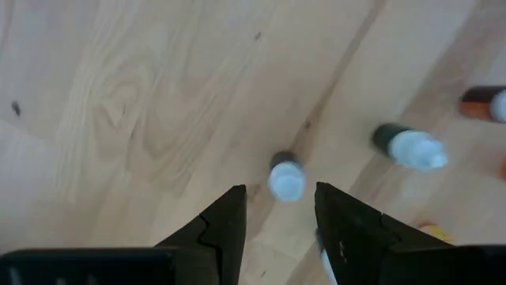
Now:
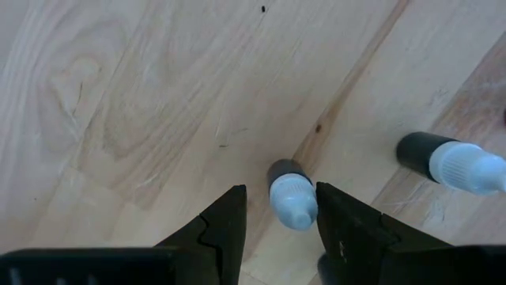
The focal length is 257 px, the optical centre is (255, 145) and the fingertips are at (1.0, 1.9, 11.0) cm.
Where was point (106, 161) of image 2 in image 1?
[145, 161]
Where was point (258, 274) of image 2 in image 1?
[268, 243]
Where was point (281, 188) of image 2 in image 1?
[278, 172]
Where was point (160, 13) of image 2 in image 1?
[179, 46]
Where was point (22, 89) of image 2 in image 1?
[82, 110]
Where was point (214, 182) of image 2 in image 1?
[229, 172]
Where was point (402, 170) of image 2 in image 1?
[378, 154]
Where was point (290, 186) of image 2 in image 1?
[286, 172]
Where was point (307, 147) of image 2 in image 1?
[300, 141]
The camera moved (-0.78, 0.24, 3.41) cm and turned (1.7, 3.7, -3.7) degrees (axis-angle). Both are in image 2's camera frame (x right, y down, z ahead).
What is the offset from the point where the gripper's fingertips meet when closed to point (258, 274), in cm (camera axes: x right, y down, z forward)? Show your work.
Match in image 1: (268, 243)
Lens distortion: small
Corrected for the turn = (268, 243) rotated by (-1.7, -3.7, 3.7) degrees = (245, 252)
Shift in y = 252 - 274 = -22 px
Pixels from centre = 252 - 145 = 107 px
Depth = (focal length * move down - pixels from centre * move ahead) / shift = (257 * 0.24 - 107 * 3.41) / (-22) = (61.68 - 364.87) / (-22) = -303.19 / (-22) = 13.8 cm
Right of the camera = (x - centre x) * depth / focal length = (258 - 255) * 13.8 / 257 = 0.2 cm
Down from the camera = (y - centre y) * depth / focal length = (274 - 145) * 13.8 / 257 = 6.9 cm
From the fingertips = (right, down, depth) - fingertips = (0.2, 6.9, 13.8) - (1.0, 1.9, 11.0) = (-0.8, 5.0, 2.8) cm
Between the fingers? no
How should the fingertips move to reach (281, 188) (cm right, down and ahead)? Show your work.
Match in image 1: (278, 172)
Lens distortion: small
Corrected for the turn = (278, 172) rotated by (-1.7, -3.7, 3.7) degrees = (259, 181)
Shift in x = 259 - 281 = -22 px
Pixels from centre = 259 - 255 = 4 px
Depth = (focal length * move right - pixels from centre * move ahead) / shift = (257 * (-0.78) - 4 * 3.41) / (-22) = (-200.46 - 13.64) / (-22) = -214.1 / (-22) = 9.7 cm
Right of the camera = (x - centre x) * depth / focal length = (281 - 255) * 9.7 / 257 = 1.0 cm
Down from the camera = (y - centre y) * depth / focal length = (188 - 145) * 9.7 / 257 = 1.6 cm
From the fingertips = (right, down, depth) - fingertips = (1.0, 1.6, 9.7) - (1.0, 1.9, 11.0) = (0.0, -0.3, -1.3) cm
Between the fingers? yes
